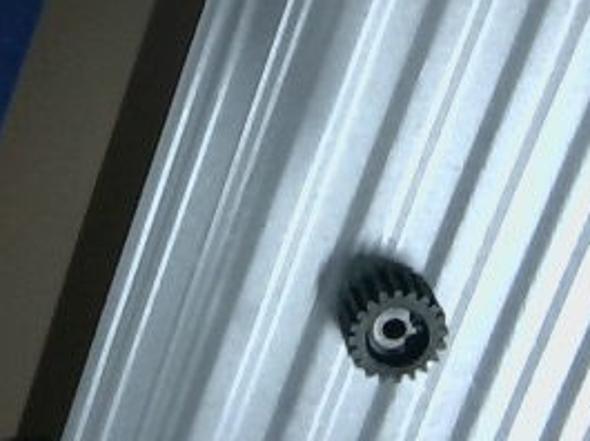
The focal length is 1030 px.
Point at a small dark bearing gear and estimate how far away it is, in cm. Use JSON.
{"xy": [395, 319], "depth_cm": 21.5}
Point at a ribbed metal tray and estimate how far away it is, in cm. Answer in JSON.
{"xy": [537, 45], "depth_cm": 21.1}
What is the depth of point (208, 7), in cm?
20.3
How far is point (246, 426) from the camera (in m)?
0.224
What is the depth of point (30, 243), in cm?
21.3
